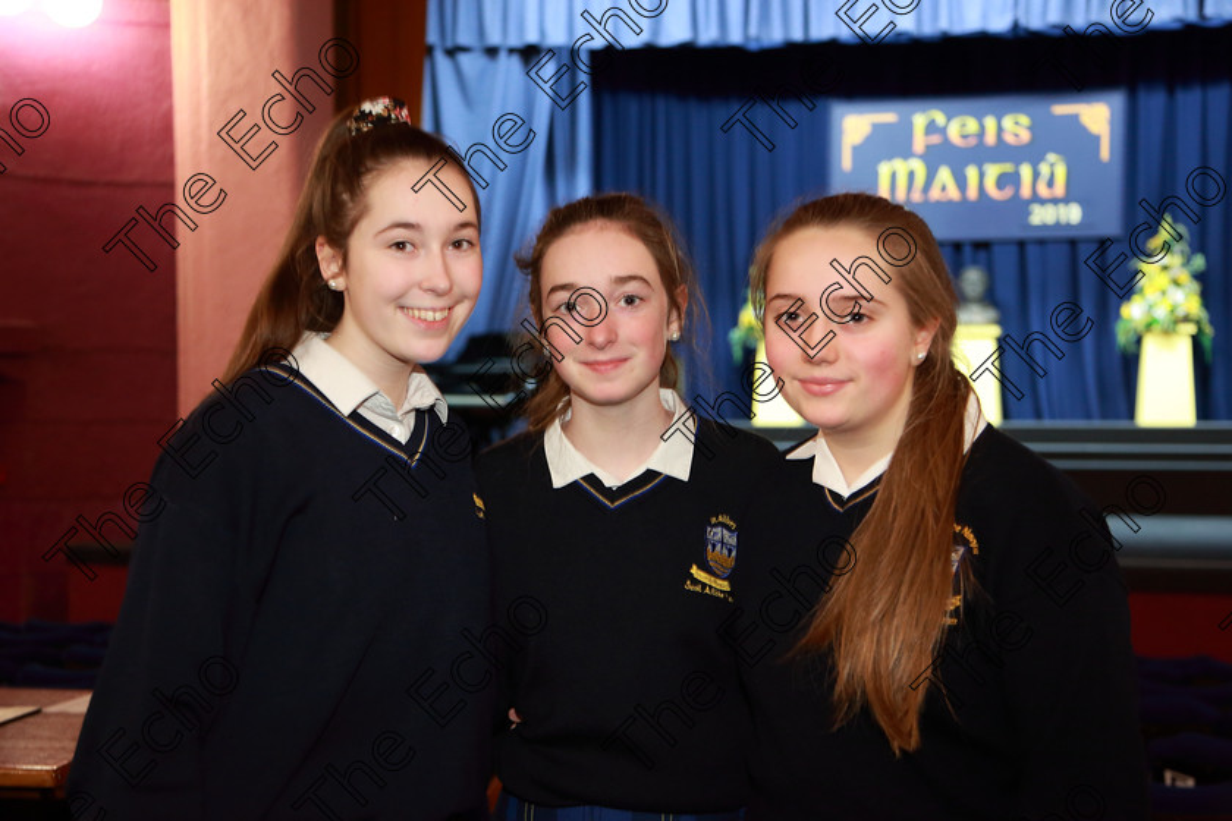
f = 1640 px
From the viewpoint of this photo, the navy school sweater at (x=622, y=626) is 2.18 m away.
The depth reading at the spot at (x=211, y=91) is 3.26 m.
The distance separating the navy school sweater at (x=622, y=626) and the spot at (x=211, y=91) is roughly 1.63 m.
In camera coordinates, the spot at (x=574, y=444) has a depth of 2.25 m.
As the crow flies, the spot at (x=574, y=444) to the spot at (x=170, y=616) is 0.58 m.
